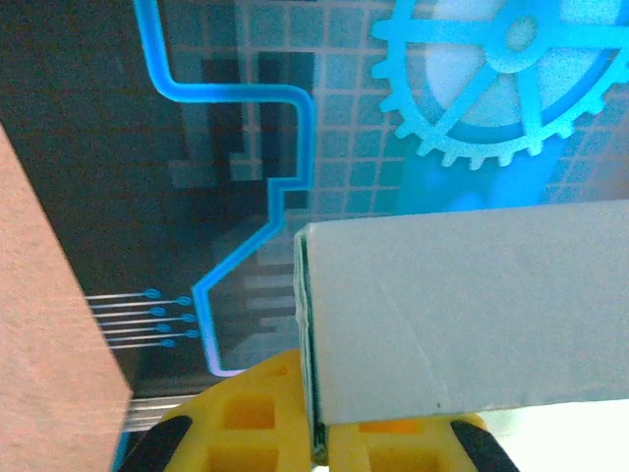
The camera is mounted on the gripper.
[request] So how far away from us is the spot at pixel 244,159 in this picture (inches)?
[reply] Roughly 16.2 in.
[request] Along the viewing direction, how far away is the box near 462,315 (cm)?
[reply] Roughly 6.7 cm.
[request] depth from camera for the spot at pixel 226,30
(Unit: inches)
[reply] Roughly 13.1 in.
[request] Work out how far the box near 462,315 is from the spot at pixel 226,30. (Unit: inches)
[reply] Roughly 13.5 in.
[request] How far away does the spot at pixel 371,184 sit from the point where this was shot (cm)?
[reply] Roughly 45.4 cm.
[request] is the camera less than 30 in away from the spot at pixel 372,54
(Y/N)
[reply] Y.
